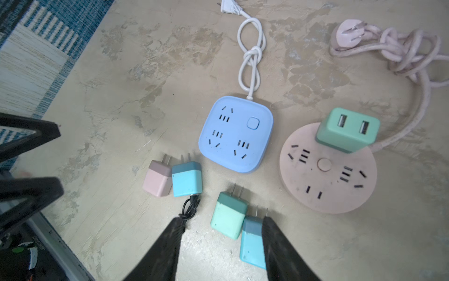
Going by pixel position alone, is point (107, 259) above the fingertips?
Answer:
no
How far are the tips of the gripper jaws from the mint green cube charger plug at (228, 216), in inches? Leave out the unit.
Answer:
4.7
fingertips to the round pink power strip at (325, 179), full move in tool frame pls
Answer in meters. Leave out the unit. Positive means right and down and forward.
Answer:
[+0.122, +0.035, +0.080]
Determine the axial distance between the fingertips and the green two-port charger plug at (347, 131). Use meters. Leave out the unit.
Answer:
0.073
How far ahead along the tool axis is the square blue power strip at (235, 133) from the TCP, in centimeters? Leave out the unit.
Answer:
14.3
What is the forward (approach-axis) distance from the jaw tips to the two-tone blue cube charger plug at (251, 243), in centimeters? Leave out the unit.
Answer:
5.5
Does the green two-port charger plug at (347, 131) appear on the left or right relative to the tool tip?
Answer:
right
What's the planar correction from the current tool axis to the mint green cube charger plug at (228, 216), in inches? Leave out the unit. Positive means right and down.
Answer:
[+0.4, +3.5]
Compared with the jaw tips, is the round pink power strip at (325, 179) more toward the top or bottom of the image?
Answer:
top
